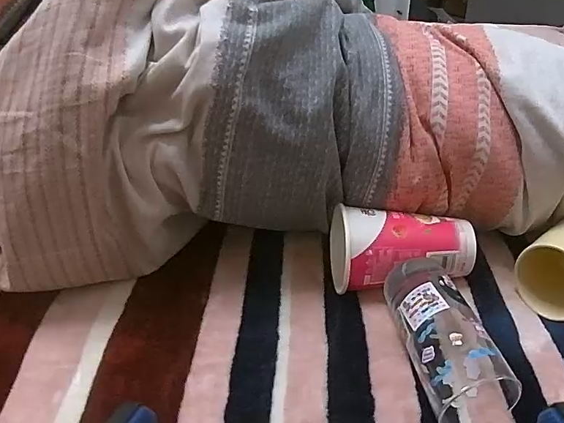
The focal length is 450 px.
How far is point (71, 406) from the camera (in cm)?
27.4
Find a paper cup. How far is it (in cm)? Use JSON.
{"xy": [368, 239], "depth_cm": 37.1}
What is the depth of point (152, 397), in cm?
29.3
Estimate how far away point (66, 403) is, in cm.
27.5
